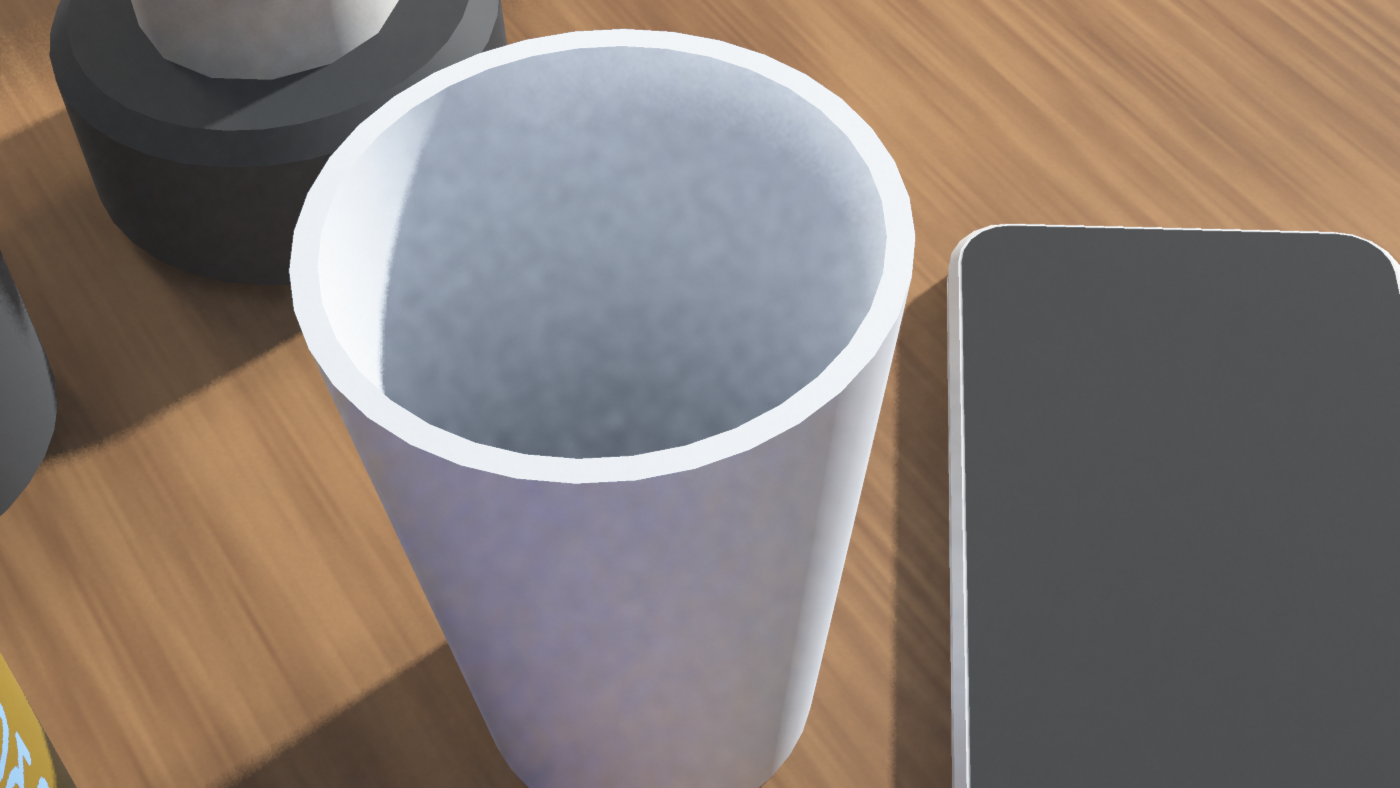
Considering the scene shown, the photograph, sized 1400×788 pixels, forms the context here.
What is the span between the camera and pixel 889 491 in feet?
1.004

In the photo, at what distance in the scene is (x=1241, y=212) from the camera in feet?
1.118

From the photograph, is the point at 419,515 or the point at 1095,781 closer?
the point at 419,515

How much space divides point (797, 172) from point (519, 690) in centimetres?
7.1

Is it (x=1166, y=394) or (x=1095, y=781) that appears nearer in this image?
(x=1095, y=781)

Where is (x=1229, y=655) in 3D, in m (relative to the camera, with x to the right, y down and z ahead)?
(0.073, 0.036, 0.276)

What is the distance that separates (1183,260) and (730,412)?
0.093 meters

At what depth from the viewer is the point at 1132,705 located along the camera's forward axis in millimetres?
272

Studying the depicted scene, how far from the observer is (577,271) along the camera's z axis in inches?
10.18

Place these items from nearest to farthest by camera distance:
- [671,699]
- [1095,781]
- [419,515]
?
[419,515] < [671,699] < [1095,781]

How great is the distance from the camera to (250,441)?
317 mm

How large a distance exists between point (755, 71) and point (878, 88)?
0.136m

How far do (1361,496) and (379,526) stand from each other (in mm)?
146

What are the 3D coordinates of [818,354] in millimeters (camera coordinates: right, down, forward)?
(15, -5, 249)

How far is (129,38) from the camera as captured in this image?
32.6cm

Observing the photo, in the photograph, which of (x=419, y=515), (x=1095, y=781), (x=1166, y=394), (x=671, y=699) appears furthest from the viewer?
(x=1166, y=394)

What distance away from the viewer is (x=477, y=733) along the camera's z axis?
0.924 ft

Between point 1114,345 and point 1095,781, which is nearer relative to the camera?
point 1095,781

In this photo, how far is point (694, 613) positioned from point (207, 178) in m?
0.134

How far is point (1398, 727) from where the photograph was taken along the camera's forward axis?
268 mm

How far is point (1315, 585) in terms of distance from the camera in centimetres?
28.3

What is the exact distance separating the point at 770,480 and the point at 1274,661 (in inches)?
4.10

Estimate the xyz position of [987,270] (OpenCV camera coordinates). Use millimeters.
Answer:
(46, -20, 323)
